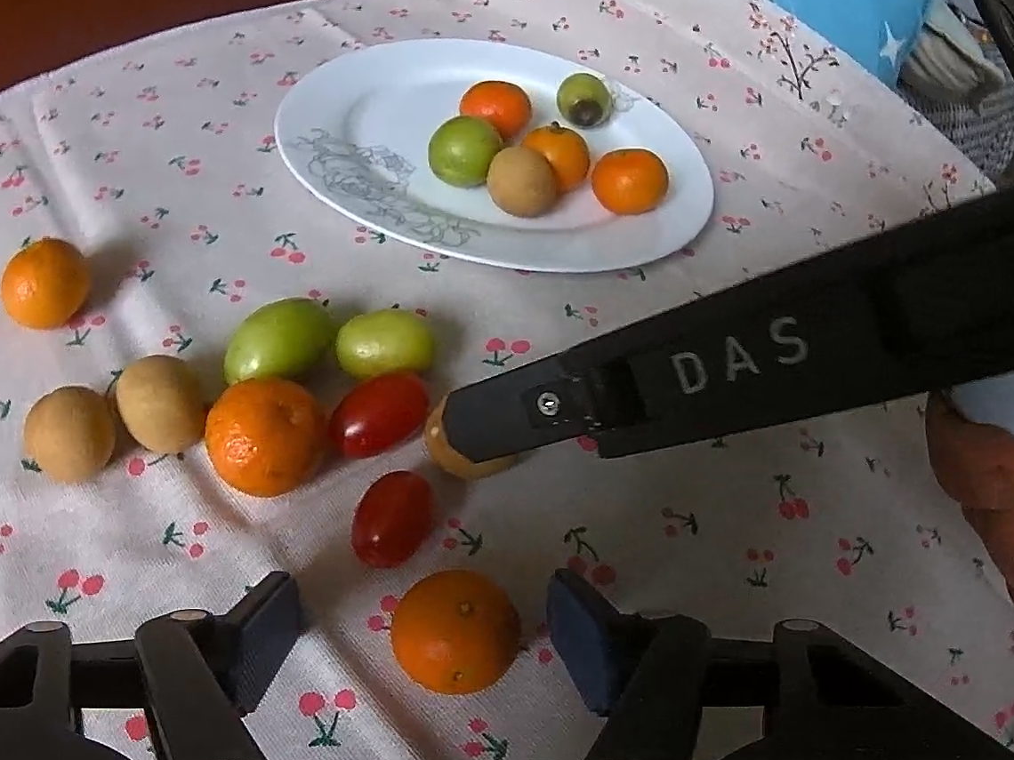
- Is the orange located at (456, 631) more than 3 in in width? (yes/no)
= No
